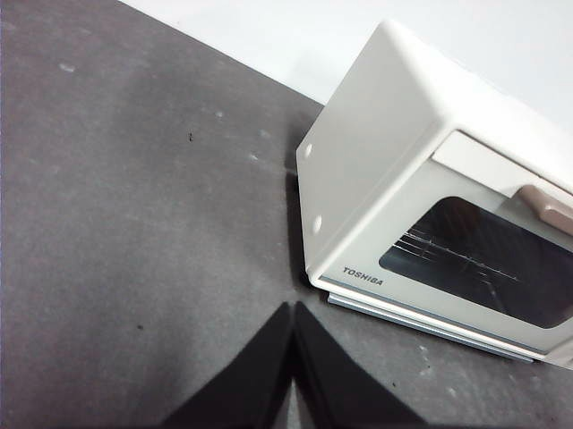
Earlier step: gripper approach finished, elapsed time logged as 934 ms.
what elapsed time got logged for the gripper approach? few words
934 ms

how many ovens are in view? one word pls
One

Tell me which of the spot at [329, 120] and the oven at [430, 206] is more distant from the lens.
spot at [329, 120]

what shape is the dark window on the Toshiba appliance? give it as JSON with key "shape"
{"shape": "rounded rectangle"}

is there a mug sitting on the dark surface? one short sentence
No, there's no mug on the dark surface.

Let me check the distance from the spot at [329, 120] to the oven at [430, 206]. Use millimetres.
175

